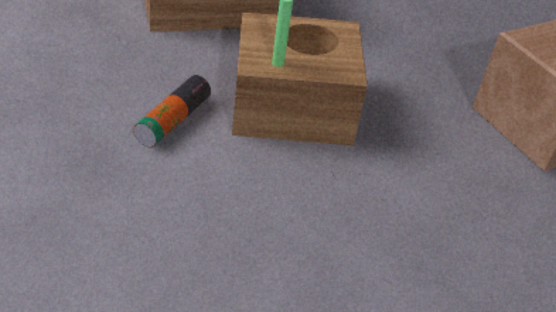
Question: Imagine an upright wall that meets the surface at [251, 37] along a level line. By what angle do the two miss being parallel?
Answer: 90 deg

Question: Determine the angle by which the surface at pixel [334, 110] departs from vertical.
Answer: 0 deg

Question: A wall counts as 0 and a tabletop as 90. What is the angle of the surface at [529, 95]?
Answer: 0 deg

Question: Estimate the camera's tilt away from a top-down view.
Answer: 50 deg

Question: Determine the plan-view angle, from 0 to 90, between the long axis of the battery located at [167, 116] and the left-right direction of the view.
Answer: 62 deg

